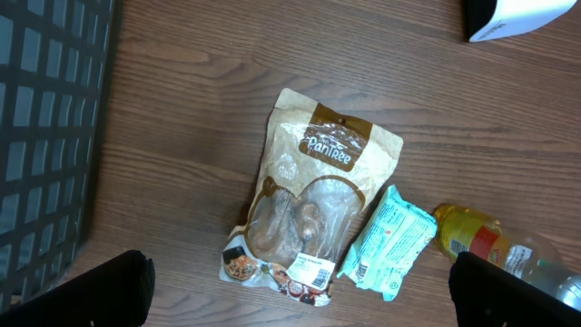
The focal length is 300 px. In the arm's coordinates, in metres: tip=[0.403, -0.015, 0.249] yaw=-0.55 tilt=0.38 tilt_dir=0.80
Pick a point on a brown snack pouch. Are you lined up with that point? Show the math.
Brown snack pouch: at (331, 153)
Where the gripper would land: (271, 178)
Gap right in the picture ≈ 0.067 m
Gap up in the picture ≈ 0.026 m
Picture right, in the arm's axes = (cos(yaw), sin(yaw)) = (cos(-0.55), sin(-0.55)) = (0.853, -0.523)
Picture up, in the arm's axes = (-sin(yaw), cos(yaw)) = (0.523, 0.853)
Move = gap right · picture right + gap up · picture up = 0.067 · (0.853, -0.523) + 0.026 · (0.523, 0.853) = (0.071, -0.013) m
New position = tip + move = (0.403, -0.015) + (0.071, -0.013) = (0.474, -0.028) m
Length of the move = √(0.071² + (-0.013)²) = 0.072 m
Lined up (within 0.02 m)? 0.072 ≥ 0.02, so no
